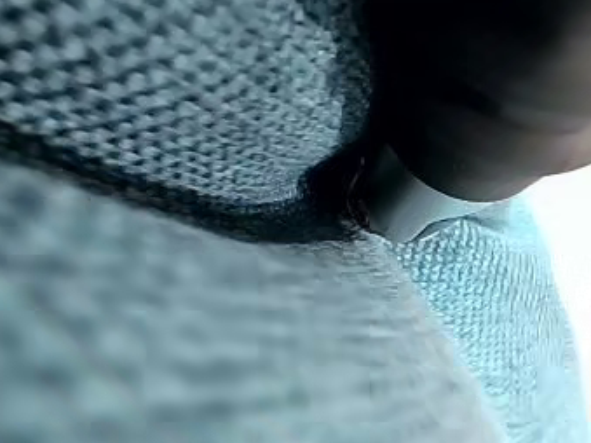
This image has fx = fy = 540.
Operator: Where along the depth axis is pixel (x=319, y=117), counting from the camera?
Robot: Approx. 7.1 cm.
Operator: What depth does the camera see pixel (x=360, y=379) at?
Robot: Approx. 7.3 cm.
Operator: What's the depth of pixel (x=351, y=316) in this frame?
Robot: Approx. 7.8 cm.
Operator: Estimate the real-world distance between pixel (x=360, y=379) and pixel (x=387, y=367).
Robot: Approx. 0.7 cm.
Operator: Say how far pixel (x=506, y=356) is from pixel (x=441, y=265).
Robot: Approx. 2.0 cm.
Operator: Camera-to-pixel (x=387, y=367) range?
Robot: Approx. 7.8 cm.
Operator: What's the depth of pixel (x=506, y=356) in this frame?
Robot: Approx. 10.3 cm.
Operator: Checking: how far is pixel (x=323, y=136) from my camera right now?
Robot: Approx. 7.4 cm.
